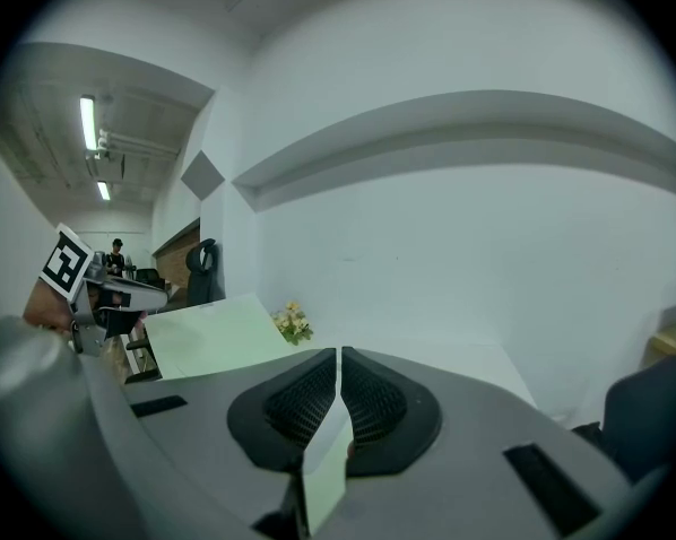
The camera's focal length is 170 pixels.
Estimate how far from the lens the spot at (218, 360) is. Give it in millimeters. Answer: 318 millimetres.
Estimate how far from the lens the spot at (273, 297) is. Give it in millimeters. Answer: 866 millimetres.
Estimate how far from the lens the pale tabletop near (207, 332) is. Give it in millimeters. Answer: 341 millimetres.
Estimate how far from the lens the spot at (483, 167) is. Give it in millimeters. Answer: 380 millimetres.
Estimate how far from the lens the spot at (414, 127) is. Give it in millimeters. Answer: 436 millimetres.
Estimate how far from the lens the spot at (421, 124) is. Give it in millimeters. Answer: 419 millimetres.
